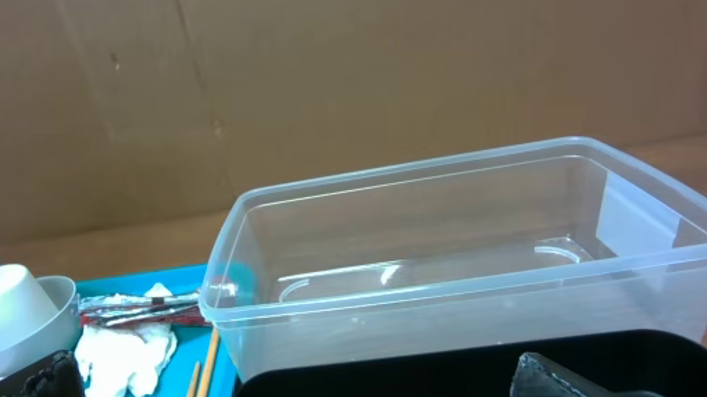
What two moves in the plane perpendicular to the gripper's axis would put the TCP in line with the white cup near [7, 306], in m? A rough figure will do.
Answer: To center the white cup near [7, 306] on the tool axis, the gripper moves 0.24 m to the left and 0.16 m down.
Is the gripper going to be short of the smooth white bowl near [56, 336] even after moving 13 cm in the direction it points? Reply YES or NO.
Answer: YES
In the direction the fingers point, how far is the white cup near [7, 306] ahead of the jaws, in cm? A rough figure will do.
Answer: Around 23 cm forward.
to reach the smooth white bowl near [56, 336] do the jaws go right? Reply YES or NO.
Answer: NO
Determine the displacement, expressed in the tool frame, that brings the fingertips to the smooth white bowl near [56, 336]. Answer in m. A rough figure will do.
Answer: It's 0.21 m to the left, 0.19 m down and 0.24 m forward.
